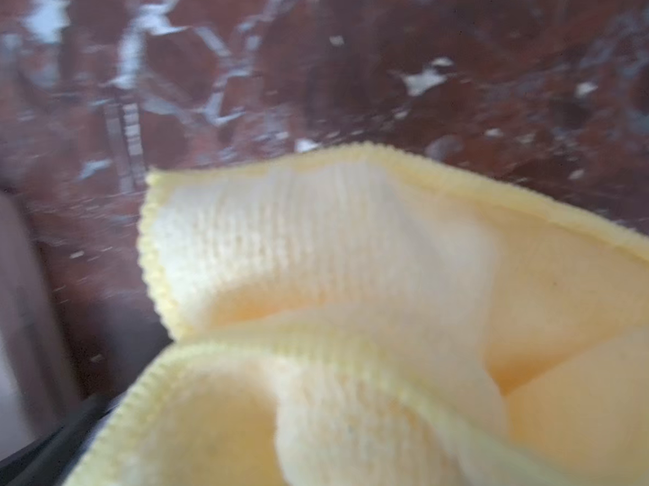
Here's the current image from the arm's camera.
(1) what depth is the spot at pixel (x=9, y=359) at
A) 0.051 m
B) 0.216 m
C) 0.105 m
Solution: B
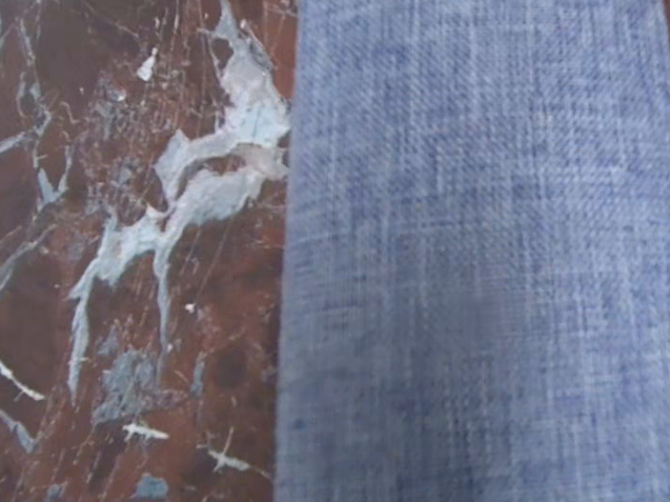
(2) what depth is the eyeglass case at (x=498, y=249) at
A) 0.079 m
B) 0.045 m
Solution: A
